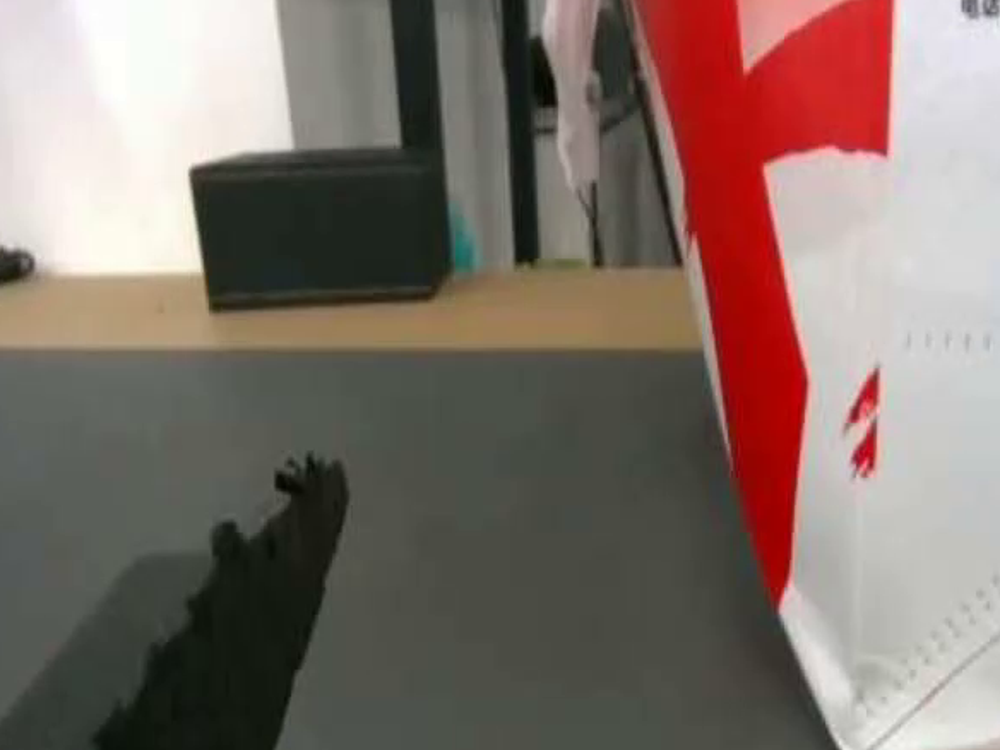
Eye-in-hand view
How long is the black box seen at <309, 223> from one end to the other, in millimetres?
222 millimetres
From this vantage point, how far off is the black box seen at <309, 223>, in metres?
0.748 metres
